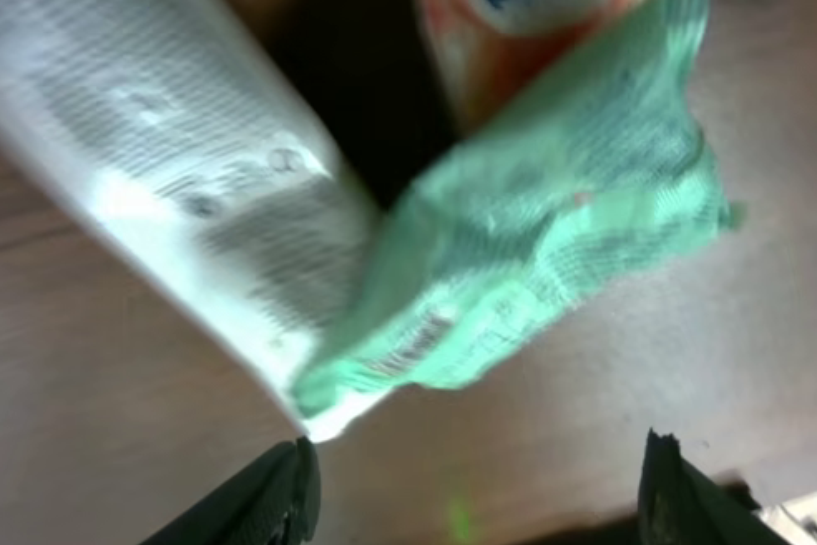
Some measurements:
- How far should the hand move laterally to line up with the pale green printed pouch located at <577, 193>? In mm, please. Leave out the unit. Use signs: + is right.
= 24
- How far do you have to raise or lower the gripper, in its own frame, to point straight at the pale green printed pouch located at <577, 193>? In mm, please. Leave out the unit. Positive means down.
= -40
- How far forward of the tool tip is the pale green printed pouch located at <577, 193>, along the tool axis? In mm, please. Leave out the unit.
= 38
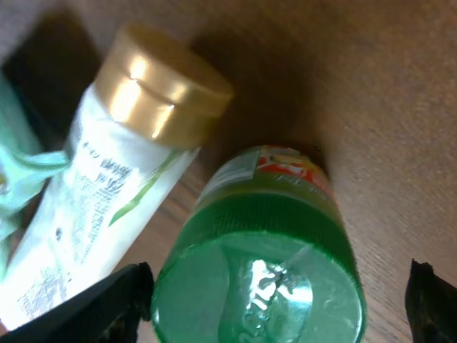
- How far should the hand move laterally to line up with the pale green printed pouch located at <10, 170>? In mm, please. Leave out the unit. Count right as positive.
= -103
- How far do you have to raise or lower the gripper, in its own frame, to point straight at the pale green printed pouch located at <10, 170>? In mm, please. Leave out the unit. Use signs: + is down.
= -21
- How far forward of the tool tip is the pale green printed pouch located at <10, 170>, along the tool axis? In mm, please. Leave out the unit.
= 37
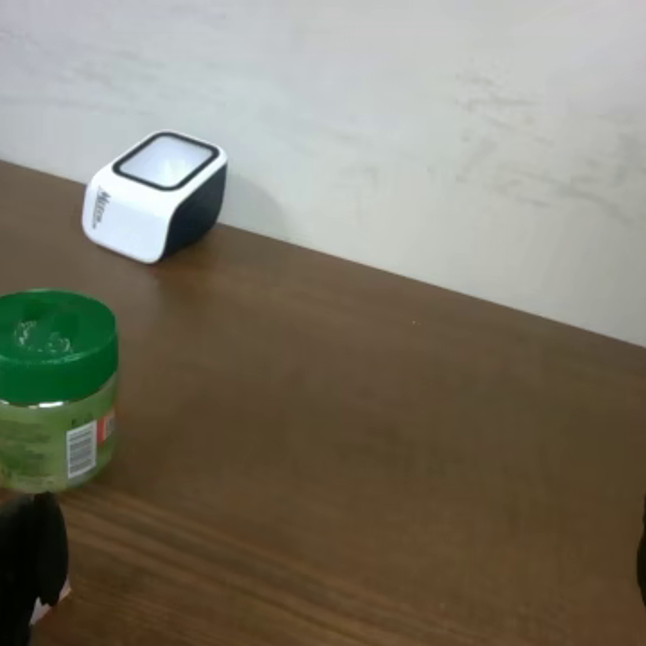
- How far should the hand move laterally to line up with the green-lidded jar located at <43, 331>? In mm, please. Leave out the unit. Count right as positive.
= -137
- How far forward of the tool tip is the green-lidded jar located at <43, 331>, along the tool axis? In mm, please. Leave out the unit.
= 170
